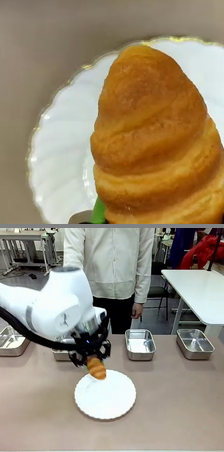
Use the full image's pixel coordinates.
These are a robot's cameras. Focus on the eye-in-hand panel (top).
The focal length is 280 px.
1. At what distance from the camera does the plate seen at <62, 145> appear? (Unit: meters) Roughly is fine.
0.20 meters
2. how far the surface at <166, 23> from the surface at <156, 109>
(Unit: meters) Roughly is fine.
0.11 meters
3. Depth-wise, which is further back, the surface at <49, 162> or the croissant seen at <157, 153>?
The surface at <49, 162>
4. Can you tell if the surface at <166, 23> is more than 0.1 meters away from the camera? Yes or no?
Yes
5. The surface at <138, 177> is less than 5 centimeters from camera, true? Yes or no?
No
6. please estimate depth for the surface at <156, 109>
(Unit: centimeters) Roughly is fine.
9 centimeters
